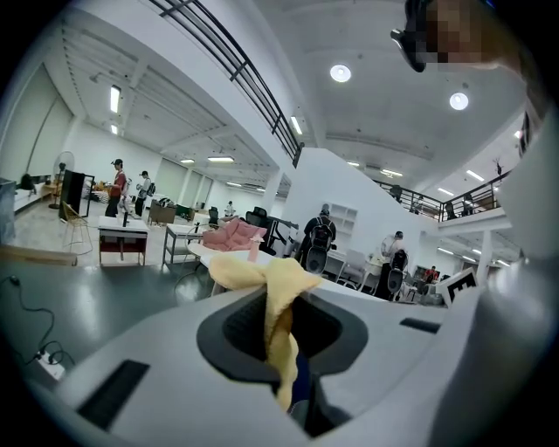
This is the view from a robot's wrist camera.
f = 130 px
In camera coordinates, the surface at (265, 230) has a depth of 2.0 meters.
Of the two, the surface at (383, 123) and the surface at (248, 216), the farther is the surface at (383, 123).
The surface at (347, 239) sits 3.2 meters from the camera.
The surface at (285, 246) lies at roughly 2.9 meters from the camera.
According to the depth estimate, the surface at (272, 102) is 2.5 meters from the camera.
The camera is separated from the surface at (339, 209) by 3.3 meters.
